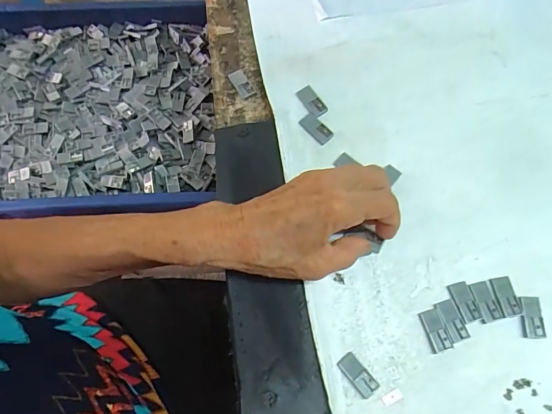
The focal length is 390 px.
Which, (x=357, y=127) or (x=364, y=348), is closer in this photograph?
(x=364, y=348)

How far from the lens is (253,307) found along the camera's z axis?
0.867ft

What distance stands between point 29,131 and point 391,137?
1.381ft

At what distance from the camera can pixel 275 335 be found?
0.852 feet

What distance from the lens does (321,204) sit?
8.94 inches

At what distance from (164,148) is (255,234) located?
261 millimetres

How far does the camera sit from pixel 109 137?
18.12 inches

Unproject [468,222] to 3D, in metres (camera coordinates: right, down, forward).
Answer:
(0.147, 0.012, 0.295)

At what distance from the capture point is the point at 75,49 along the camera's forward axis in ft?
1.686

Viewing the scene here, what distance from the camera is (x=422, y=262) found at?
284mm

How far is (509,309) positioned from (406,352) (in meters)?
0.080

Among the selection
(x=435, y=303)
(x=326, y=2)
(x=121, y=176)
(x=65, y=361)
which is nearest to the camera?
(x=65, y=361)

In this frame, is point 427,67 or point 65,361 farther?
point 427,67

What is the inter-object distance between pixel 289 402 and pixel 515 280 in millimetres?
181

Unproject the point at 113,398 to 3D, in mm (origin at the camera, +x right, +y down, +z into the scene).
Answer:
(-109, 129, 260)

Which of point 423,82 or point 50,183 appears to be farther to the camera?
point 50,183

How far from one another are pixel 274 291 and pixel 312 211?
0.072 m

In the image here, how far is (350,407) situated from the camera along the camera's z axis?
9.93 inches

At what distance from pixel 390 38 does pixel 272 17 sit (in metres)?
0.108

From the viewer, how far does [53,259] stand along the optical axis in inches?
9.74

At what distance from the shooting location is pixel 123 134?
1.511 feet

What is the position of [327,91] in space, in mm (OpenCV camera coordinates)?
(44, -97, 326)

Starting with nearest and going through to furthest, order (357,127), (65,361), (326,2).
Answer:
(65,361) → (357,127) → (326,2)
